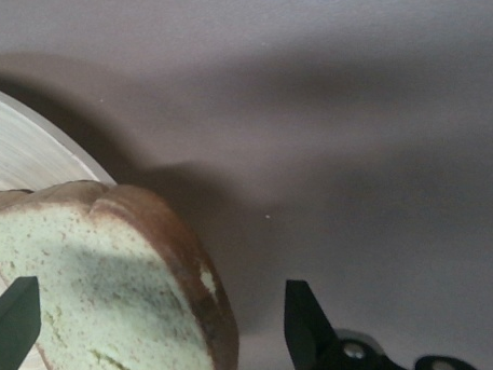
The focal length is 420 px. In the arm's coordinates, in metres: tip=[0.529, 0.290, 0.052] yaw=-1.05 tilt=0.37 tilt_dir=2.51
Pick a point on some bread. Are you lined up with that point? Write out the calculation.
Bread: pixel (139, 323)
Where the gripper would land: (166, 290)
Offset right in the picture ≈ -0.011 m
Offset up in the picture ≈ -0.015 m
Picture right, in the arm's axes = (cos(yaw), sin(yaw)) = (cos(-1.05), sin(-1.05)) = (0.498, -0.867)
Picture up, in the arm's axes = (-sin(yaw), cos(yaw)) = (0.867, 0.498)
Move = offset right × picture right + offset up × picture up = -0.011 × (0.498, -0.867) + (-0.015) × (0.867, 0.498) = (-0.018, 0.002) m
Target = tip + move = (0.529, 0.290) + (-0.018, 0.002) = (0.511, 0.292) m
Length of the move = √((-0.018)² + 0.002²) = 0.018 m
Lined up (within 0.02 m)? 0.018 < 0.02, so yes
